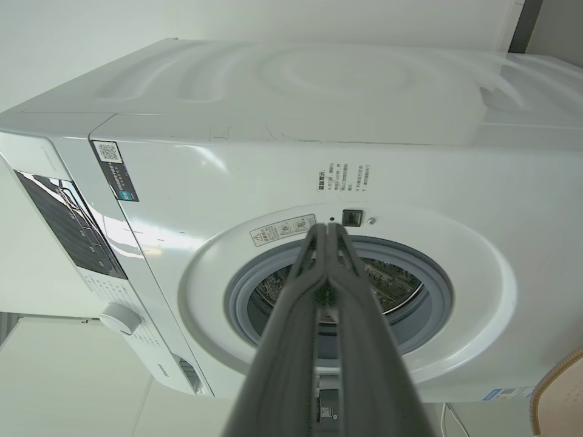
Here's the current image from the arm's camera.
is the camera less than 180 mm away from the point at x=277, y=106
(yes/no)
No
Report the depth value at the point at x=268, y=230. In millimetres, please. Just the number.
351
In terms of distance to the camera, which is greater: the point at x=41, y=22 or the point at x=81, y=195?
point at x=41, y=22
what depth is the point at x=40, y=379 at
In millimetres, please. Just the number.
1386
